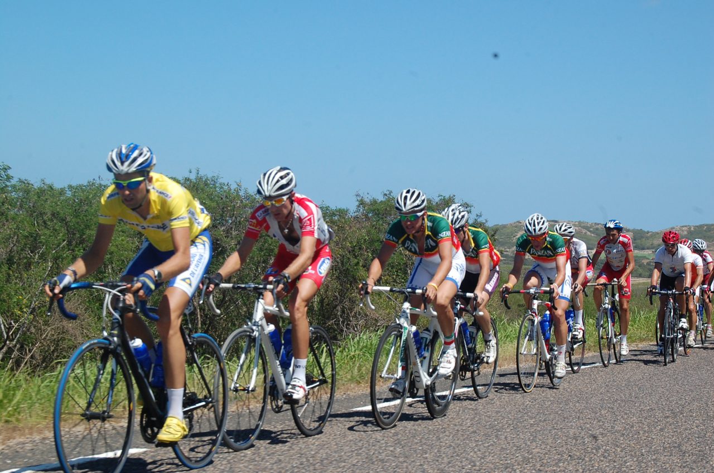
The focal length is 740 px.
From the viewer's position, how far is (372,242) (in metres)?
23.4

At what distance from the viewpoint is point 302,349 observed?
6078mm

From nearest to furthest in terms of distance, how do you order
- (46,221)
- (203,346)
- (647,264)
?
(203,346)
(46,221)
(647,264)

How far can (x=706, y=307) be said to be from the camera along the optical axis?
53.1 feet

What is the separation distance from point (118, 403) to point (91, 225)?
83.6 ft

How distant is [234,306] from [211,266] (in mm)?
1759

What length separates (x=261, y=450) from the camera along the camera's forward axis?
5.68 meters

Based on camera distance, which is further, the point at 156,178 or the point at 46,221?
the point at 46,221

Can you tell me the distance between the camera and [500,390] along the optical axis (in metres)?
9.19

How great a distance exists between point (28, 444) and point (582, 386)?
6.71m

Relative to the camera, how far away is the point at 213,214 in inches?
1076

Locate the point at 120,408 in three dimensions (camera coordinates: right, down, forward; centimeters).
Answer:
(-149, 109, 467)

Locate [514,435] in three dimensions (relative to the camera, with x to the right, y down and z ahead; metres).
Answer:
(1.36, 1.72, 6.37)

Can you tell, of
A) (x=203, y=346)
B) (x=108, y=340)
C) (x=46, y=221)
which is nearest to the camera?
(x=108, y=340)

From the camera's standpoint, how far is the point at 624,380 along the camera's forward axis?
33.6 feet

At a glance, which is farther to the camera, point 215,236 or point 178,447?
point 215,236

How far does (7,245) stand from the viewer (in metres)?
23.4

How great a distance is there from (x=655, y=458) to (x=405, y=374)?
225 centimetres

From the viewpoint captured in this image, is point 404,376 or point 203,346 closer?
point 203,346

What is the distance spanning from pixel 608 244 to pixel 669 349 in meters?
2.14

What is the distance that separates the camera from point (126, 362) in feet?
15.4

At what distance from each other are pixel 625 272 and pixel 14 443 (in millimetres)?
10246

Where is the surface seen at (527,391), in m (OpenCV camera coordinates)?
(2.12, 1.93, 9.19)
